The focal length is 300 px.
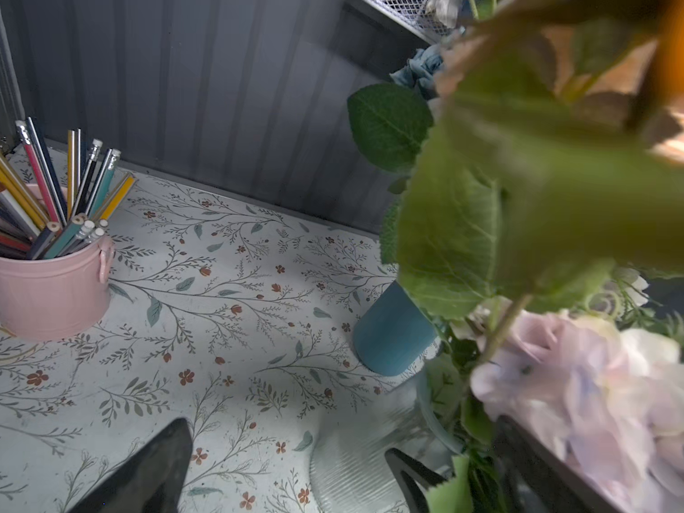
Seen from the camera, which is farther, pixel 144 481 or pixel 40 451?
pixel 40 451

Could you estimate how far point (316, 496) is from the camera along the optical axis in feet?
1.033

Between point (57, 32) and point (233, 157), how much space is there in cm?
26.7

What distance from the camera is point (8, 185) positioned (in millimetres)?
265

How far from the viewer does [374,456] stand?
0.867 feet

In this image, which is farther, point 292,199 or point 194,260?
point 292,199

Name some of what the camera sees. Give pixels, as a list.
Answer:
- ribbed glass vase [352, 467]

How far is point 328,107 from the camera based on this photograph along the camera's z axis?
1.749ft

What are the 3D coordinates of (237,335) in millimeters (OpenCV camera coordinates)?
(-138, 98, 399)

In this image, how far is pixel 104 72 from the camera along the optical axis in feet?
1.490

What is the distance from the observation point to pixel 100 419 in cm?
28.3

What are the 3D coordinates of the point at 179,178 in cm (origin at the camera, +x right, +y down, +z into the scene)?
(-29.4, -13.2, 54.6)

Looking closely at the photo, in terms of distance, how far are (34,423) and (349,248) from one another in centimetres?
48.9

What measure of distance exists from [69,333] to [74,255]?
4.26 inches

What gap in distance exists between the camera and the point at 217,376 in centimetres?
35.4

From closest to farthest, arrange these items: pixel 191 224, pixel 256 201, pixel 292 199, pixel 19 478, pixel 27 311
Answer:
pixel 19 478, pixel 27 311, pixel 191 224, pixel 256 201, pixel 292 199

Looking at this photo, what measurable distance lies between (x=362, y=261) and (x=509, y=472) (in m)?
0.540

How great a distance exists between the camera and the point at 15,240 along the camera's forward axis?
0.266 metres
